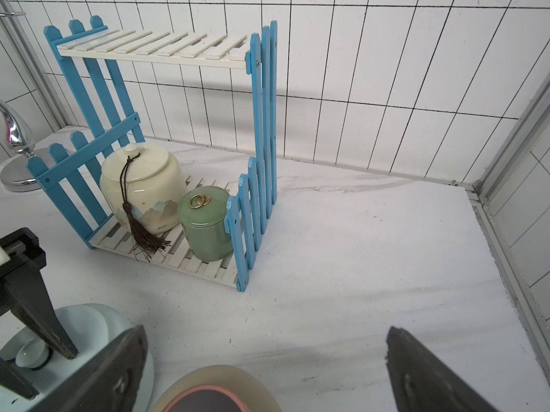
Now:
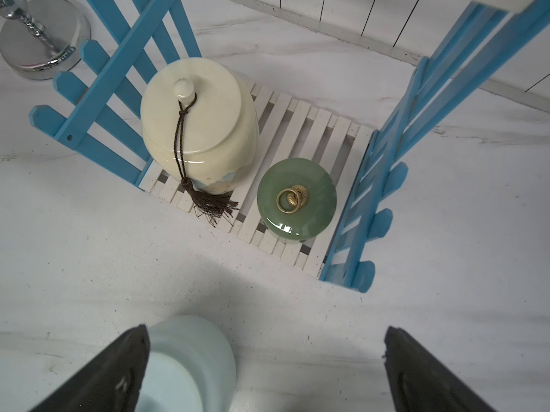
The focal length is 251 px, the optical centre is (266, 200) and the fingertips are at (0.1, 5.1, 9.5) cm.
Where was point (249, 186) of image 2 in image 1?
[179, 232]
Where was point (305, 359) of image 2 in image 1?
[226, 361]
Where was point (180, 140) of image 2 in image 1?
[125, 173]
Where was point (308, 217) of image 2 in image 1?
[211, 209]
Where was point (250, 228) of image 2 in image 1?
[179, 257]
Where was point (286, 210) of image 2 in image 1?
[195, 206]
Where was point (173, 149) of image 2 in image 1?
[119, 179]
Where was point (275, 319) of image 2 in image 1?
[199, 330]
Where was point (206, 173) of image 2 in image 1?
[142, 199]
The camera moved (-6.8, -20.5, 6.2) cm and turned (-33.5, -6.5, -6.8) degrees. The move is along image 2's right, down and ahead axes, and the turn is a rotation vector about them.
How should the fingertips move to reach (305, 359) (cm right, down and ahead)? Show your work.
In image 1: (226, 361)
Lens distortion: small
With the camera's turn undone = (226, 361) rotated by (33.5, 6.5, 6.8) degrees = (252, 193)
Disparity in y = 193 - 359 = -166 px
Pixels from centre = 193 - 200 = -7 px
Depth = (focal length * move down - pixels from centre * move ahead) / disparity = (251 * (-20.5) - (-7) * 6.2) / (-166) = (-5145.5 - (-43.4)) / (-166) = -5102.1 / (-166) = 30.7 cm
Right of the camera: about 4.8 cm
Down from the camera: about 18.1 cm
Offset = (right, down, depth) - fingertips = (4.8, 18.1, 30.7) - (0.1, 5.1, 9.5) = (4.7, 13.0, 21.2) cm
Between the fingers? no
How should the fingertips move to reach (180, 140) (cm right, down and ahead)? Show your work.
In image 1: (125, 173)
Lens distortion: small
With the camera's turn undone = (125, 173) rotated by (33.5, 6.5, 6.8) degrees = (140, -21)
Disparity in y = -21 - 140 = -161 px
Pixels from centre = -21 - 200 = -221 px
Depth = (focal length * move down - pixels from centre * move ahead) / disparity = (251 * (-20.5) - (-221) * 6.2) / (-161) = (-5145.5 - (-1370.2)) / (-161) = -3775.3 / (-161) = 23.4 cm
Right of the camera: about -8.0 cm
Down from the camera: about -5.3 cm
Offset = (right, down, depth) - fingertips = (-8.0, -5.3, 23.4) - (0.1, 5.1, 9.5) = (-8.1, -10.4, 13.9) cm
Between the fingers? no
